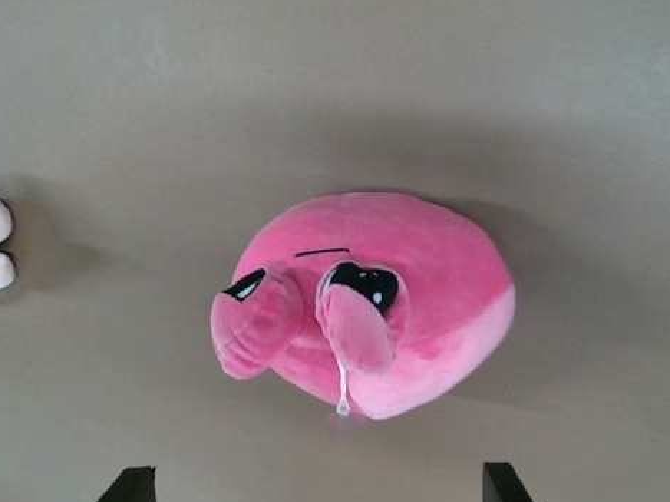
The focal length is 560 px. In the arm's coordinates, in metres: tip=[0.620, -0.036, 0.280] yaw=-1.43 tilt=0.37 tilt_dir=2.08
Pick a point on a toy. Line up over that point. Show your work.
Toy: at (370, 299)
Where the gripper would land: (425, 322)
Gap right in the picture: about -0.019 m
Gap up in the picture: about 0.022 m
Picture right, in the arm's axes = (cos(yaw), sin(yaw)) = (cos(-1.43), sin(-1.43)) = (0.140, -0.990)
Picture up, in the arm's axes = (-sin(yaw), cos(yaw)) = (0.990, 0.140)
Move = gap right * picture right + gap up * picture up = -0.019 * (0.140, -0.990) + 0.022 * (0.990, 0.140) = (0.019, 0.022) m
Goal = tip + move = (0.620, -0.036) + (0.019, 0.022) = (0.639, -0.014) m
Length of the move = sqrt(0.019^2 + 0.022^2) = 0.029 m
Already lined up (within 0.02 m)? 0.029 >= 0.02, so no
